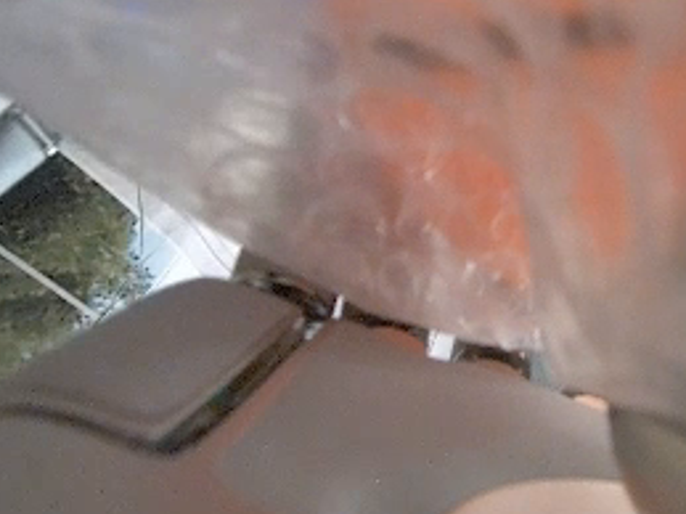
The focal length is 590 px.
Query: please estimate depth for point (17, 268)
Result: I'd say 19.7 inches.
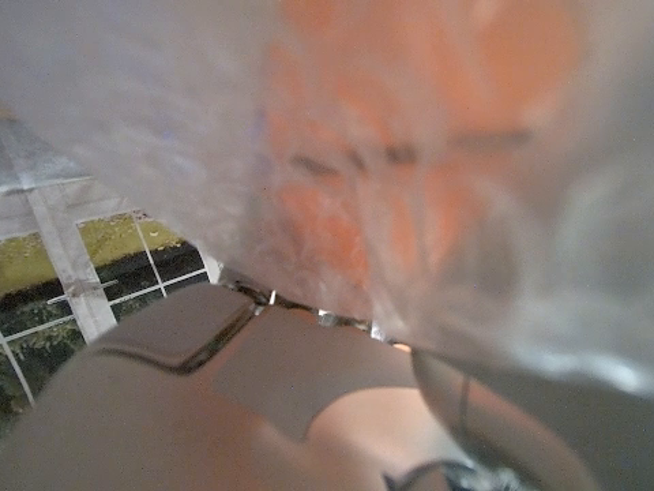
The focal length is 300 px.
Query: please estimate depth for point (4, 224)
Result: I'd say 19.3 inches.
